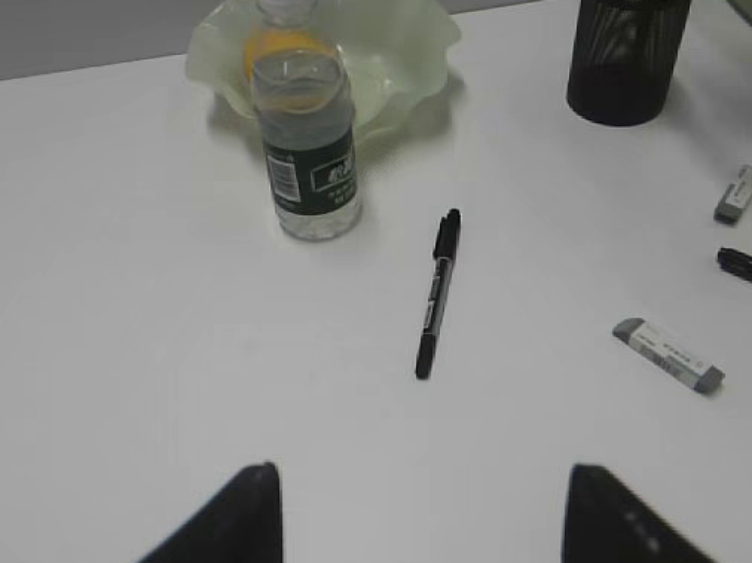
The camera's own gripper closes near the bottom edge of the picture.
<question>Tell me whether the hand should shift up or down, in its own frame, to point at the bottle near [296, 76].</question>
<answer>In the tool frame, pointing straight at the bottle near [296, 76] requires the gripper to move up.</answer>
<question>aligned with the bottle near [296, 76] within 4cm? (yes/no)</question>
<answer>No.</answer>
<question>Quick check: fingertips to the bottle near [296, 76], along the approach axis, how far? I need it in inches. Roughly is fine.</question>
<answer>14in more.</answer>
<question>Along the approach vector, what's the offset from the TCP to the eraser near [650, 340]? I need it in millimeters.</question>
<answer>About 293mm, forward only.</answer>
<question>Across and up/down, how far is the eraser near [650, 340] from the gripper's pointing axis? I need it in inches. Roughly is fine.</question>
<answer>The sideways and vertical offset from the gripper's axis to the eraser near [650, 340] is 5in to the right and 3in down.</answer>
